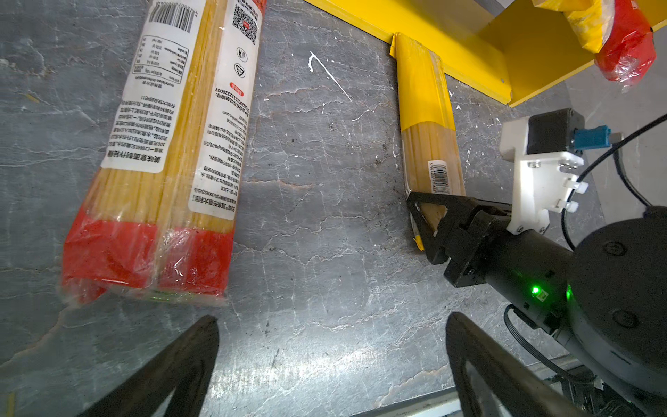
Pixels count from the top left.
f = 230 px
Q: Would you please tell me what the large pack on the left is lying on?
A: A dark grey, marble-patterned surface.
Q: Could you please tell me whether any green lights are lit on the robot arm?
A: Yes, they are.
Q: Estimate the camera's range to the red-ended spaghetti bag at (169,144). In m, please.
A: The depth is 0.153 m.
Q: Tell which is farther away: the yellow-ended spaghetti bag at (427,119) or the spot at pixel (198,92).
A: It's the yellow-ended spaghetti bag at (427,119).
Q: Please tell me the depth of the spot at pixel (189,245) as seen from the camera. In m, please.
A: 0.150 m or so.
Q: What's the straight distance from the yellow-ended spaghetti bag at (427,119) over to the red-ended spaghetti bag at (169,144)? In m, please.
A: ~0.266 m
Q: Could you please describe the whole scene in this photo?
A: A dark grey, marble-patterned surface holds packs of what look like long, thin noodles or pasta, including a large one with red ends at the left. A black robot arm with green lights reaches in from the right, with its gripper at a slimmer pack. Part of a yellow container is visible at the top, with red and yellow packaging near the upper right corner.
